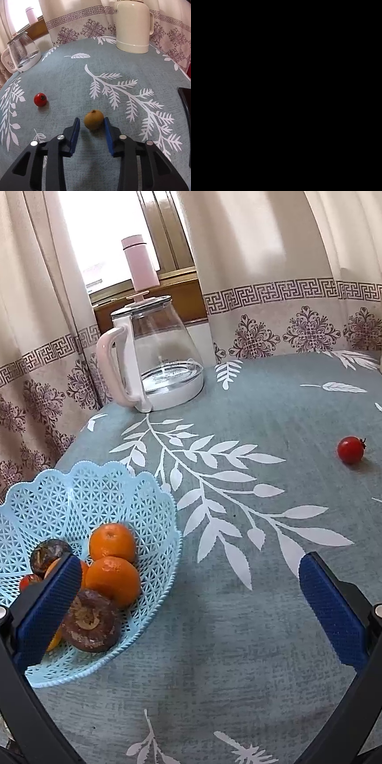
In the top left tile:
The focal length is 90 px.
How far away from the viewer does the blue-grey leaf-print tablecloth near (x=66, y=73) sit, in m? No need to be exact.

~0.22 m

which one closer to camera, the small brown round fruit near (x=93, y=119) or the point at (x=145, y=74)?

the small brown round fruit near (x=93, y=119)

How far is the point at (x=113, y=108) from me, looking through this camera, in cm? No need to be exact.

~14 cm

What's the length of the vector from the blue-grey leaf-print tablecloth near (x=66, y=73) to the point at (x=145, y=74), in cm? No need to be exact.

~19 cm

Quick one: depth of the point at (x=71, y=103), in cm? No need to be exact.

~16 cm

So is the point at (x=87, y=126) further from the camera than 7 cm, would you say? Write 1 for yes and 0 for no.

1

